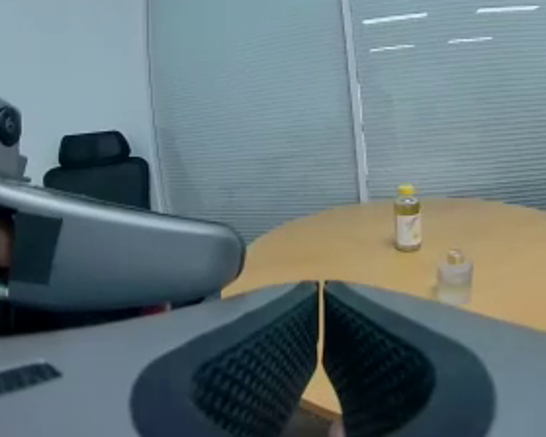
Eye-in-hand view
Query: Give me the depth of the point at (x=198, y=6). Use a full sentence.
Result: Measured from the camera, the point at (x=198, y=6) is 4.0 feet away.
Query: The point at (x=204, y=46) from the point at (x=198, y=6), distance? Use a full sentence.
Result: From the point at (x=204, y=46) to the point at (x=198, y=6) it is 0.7 feet.
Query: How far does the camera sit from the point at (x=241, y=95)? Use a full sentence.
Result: The camera is separated from the point at (x=241, y=95) by 4.2 feet.
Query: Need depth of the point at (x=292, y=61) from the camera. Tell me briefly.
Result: The point at (x=292, y=61) sits 3.8 feet from the camera.
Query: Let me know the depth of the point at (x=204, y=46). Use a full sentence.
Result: The point at (x=204, y=46) has a depth from the camera of 4.2 feet.
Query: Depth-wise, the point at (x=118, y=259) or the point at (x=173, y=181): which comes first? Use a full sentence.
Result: Of the point at (x=118, y=259) and the point at (x=173, y=181), the camera is closer to the point at (x=118, y=259).
